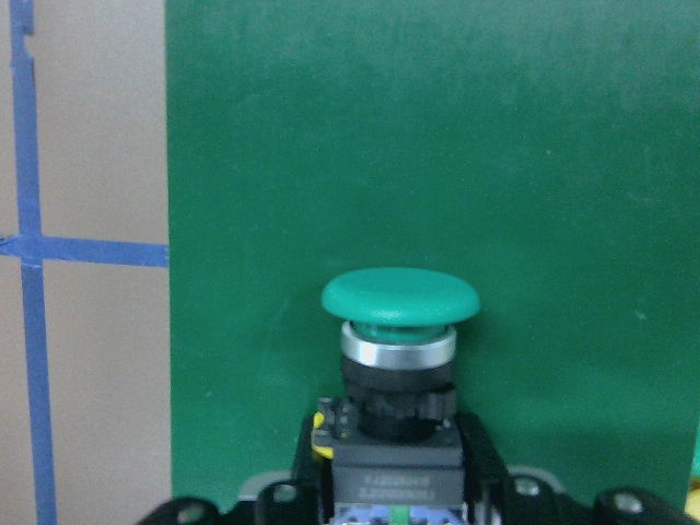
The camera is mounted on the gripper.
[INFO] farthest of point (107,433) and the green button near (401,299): Point (107,433)
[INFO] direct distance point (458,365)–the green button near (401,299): 3cm
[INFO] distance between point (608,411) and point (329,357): 8cm
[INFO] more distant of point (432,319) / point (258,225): Point (258,225)
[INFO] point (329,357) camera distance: 14cm
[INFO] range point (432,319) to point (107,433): 18cm
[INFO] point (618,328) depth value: 14cm
